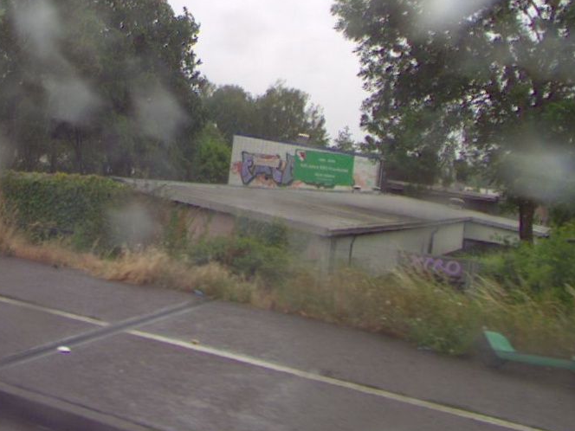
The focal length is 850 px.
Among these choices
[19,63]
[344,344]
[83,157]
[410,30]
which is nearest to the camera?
[344,344]

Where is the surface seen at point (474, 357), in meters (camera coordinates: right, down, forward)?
(1.52, 1.15, 7.90)

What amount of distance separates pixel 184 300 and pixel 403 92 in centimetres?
2734

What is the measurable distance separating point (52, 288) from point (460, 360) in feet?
12.1

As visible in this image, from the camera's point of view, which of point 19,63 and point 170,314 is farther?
point 19,63

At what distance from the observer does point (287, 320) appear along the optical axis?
8.53 m

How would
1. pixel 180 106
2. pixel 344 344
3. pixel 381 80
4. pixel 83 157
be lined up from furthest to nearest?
pixel 180 106 → pixel 83 157 → pixel 381 80 → pixel 344 344

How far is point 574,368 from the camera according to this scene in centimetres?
747

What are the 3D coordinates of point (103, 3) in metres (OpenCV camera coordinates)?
(-12.71, -14.28, 57.95)

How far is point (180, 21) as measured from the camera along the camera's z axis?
63.2 metres

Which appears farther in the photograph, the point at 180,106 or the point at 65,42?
the point at 180,106

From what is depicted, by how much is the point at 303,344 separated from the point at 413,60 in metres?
26.9

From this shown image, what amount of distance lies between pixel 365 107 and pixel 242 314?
82.3ft

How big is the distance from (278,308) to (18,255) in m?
3.09

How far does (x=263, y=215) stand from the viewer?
20.8 metres

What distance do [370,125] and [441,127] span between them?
269 centimetres

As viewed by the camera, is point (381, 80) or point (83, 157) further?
point (83, 157)

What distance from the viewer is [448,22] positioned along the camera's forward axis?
1268 inches

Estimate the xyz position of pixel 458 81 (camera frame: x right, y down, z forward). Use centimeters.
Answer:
(572, -453, 3167)

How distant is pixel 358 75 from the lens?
33042 millimetres

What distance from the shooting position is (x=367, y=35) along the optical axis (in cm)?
3087

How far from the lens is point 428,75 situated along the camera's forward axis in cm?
3210

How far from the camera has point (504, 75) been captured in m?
31.7
